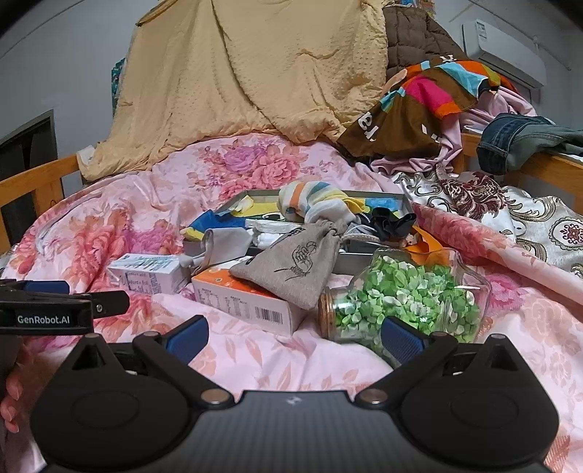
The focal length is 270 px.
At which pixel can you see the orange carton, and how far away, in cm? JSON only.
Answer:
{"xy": [248, 302], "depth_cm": 27.5}

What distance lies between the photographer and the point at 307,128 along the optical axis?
789 mm

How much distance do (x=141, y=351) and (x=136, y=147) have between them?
1038 mm

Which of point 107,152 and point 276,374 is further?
point 107,152

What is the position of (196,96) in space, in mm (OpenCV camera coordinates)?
(-382, -608, 876)

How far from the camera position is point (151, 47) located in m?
0.905

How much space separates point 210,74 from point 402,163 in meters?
0.847

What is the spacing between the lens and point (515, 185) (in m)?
0.396

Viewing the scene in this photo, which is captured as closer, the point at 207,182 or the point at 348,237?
the point at 348,237

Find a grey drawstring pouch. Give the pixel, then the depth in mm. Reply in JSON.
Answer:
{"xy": [292, 266], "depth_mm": 275}

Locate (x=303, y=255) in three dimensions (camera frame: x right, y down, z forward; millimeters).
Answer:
(9, 4, 289)

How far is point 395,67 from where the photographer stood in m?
0.735

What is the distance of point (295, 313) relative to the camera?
0.265 metres

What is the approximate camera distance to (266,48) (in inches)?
36.80

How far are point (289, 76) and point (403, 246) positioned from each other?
0.978m

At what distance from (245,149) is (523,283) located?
2.642 ft

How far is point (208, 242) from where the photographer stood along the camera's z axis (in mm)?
311

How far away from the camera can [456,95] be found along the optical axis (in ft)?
1.752

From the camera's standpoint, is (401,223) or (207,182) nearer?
(401,223)
